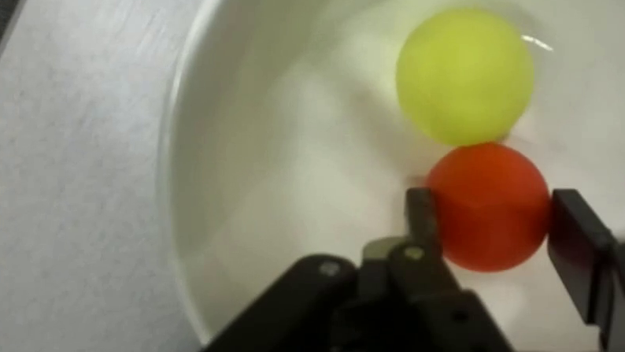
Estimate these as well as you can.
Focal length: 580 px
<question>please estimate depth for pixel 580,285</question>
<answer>That's 13.9 centimeters.</answer>
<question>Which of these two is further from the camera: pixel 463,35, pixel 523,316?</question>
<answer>Pixel 523,316 is deeper.</answer>
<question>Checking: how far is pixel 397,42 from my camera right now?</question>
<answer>17.6 centimeters from the camera.</answer>
